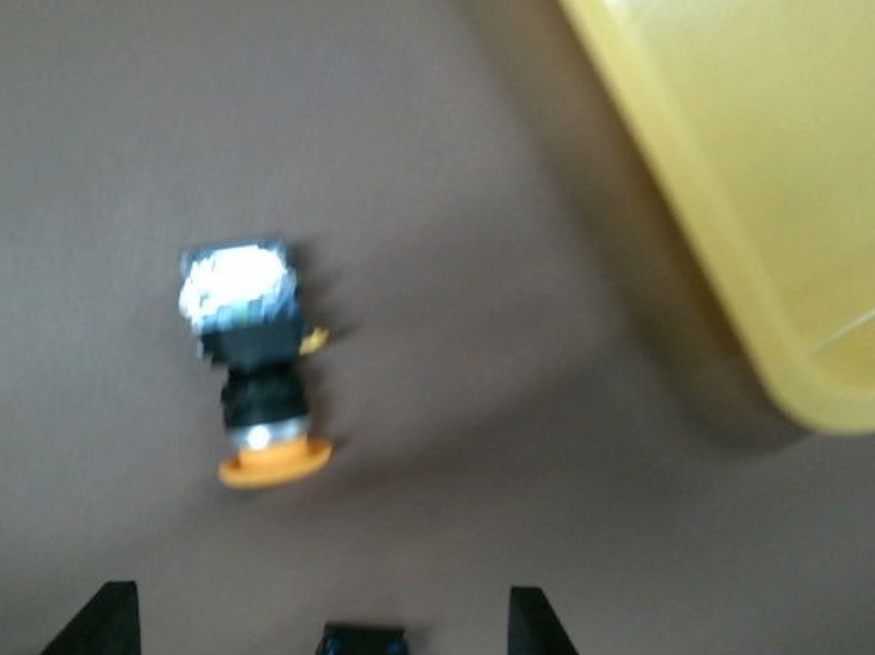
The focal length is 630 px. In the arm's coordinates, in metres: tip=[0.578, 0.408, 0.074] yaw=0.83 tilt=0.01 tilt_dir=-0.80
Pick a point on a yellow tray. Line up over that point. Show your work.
Yellow tray: at (748, 80)
Where the gripper would land: (340, 499)
Offset right in the picture: about 0.147 m
Offset up in the picture: about 0.151 m
Picture right, in the arm's axes = (cos(yaw), sin(yaw)) = (cos(0.83), sin(0.83)) = (0.675, 0.738)
Picture up, in the arm's axes = (-sin(yaw), cos(yaw)) = (-0.738, 0.675)
Move = offset right * picture right + offset up * picture up = 0.147 * (0.675, 0.738) + 0.151 * (-0.738, 0.675) = (-0.012, 0.210) m
New position = tip + move = (0.578, 0.408) + (-0.012, 0.210) = (0.566, 0.618) m
Distance to move = sqrt((-0.012)^2 + 0.210^2) = 0.210 m
Lined up already (within 0.02 m)? 0.210 >= 0.02, so no
